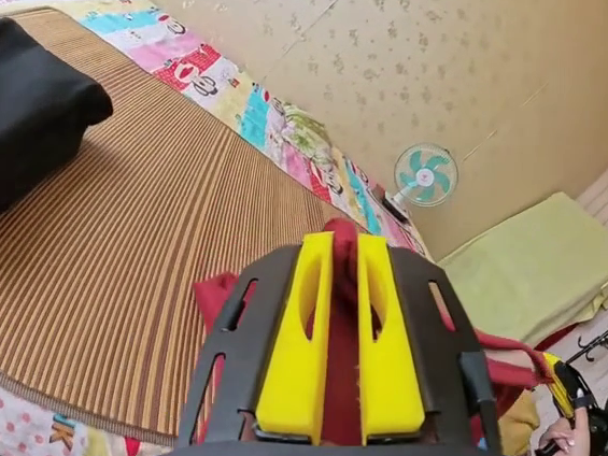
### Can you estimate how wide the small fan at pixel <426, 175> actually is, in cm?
roughly 41.8 cm

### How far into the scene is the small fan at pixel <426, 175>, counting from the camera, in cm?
Close to 196.8 cm.

